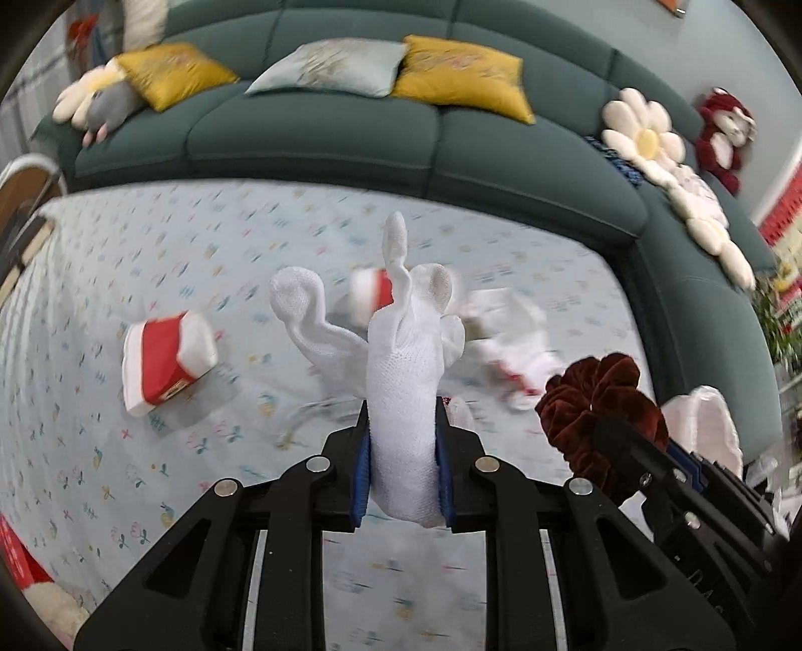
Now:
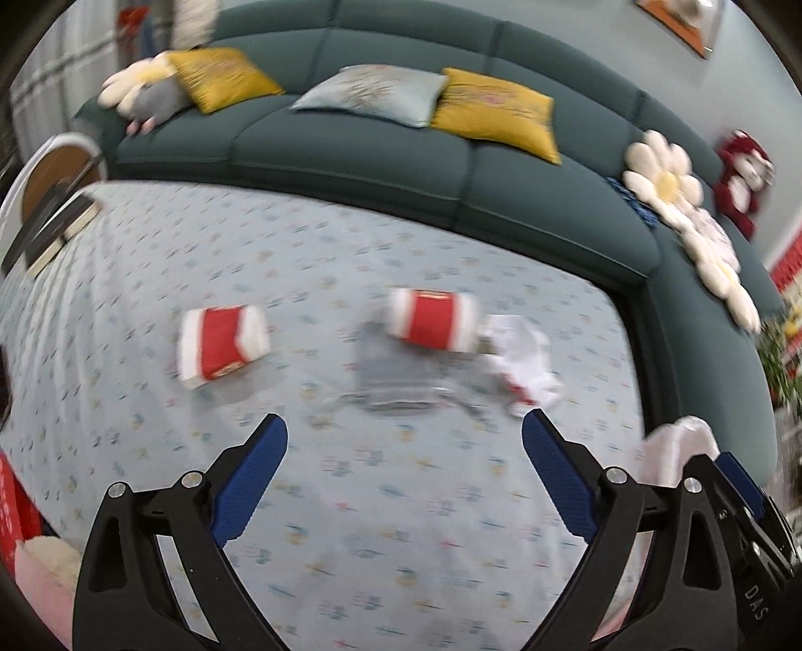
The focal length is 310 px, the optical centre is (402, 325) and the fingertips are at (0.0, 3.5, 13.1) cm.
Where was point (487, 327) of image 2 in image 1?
[473, 306]
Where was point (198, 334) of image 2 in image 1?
[140, 352]
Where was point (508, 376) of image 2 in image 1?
[502, 363]
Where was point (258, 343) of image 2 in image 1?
[204, 355]
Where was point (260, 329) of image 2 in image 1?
[205, 338]
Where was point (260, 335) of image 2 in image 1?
[206, 345]
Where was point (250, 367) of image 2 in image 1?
[200, 384]
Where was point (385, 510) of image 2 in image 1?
[372, 537]
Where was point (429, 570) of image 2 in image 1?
[430, 598]
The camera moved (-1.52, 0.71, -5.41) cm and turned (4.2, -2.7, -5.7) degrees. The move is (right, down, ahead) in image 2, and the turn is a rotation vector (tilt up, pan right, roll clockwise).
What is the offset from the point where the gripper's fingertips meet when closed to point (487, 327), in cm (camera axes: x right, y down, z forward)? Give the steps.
Same point in image 1: (473, 306)
Lens distortion: too large to triangulate
Depth ≈ 31.6 cm
Right of the camera ≈ 9.0 cm
Down from the camera ≈ 0.2 cm
From the fingertips = (right, down, depth) - fingertips = (9.0, 0.2, 31.6) - (0.0, 3.5, 13.1) = (9.0, -3.3, 18.5) cm
Would the fingertips close on that exact spot? no
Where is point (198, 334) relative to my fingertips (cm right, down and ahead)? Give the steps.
Same point in image 1: (140, 352)
Lens distortion: too large to triangulate
Depth ≈ 25.3 cm
Right of the camera ≈ -19.8 cm
Down from the camera ≈ 0.8 cm
From the fingertips = (right, down, depth) - fingertips = (-19.8, 0.8, 25.3) - (0.0, 3.5, 13.1) = (-19.8, -2.7, 12.2) cm
Would the fingertips close on that exact spot? no
